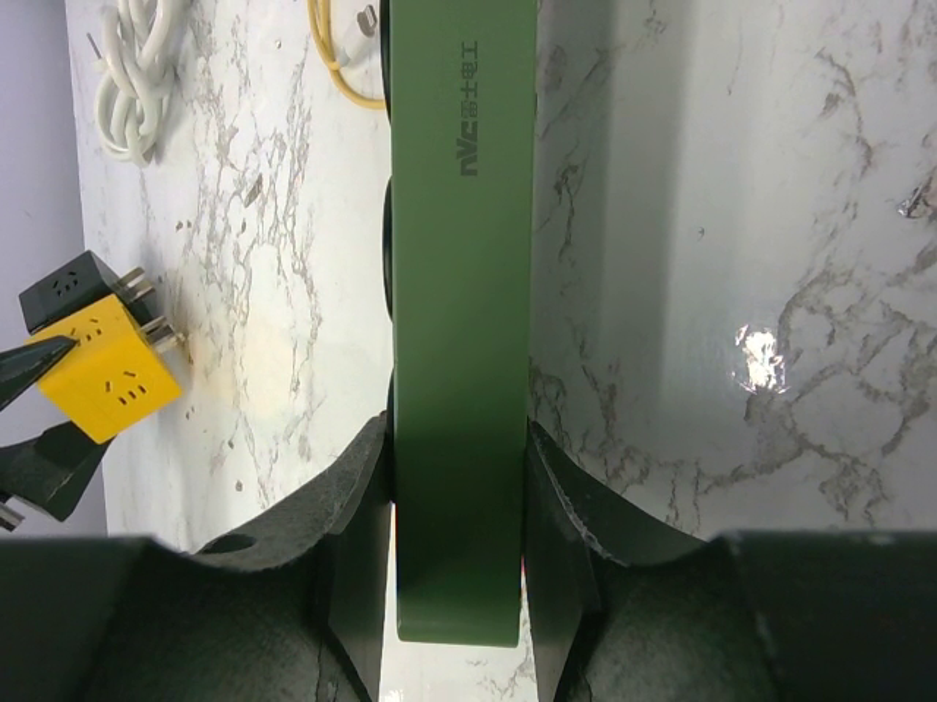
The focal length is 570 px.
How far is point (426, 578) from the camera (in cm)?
12.7
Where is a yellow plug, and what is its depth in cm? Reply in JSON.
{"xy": [112, 380], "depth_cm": 33.9}
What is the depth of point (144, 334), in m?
0.36
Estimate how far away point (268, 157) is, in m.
0.28
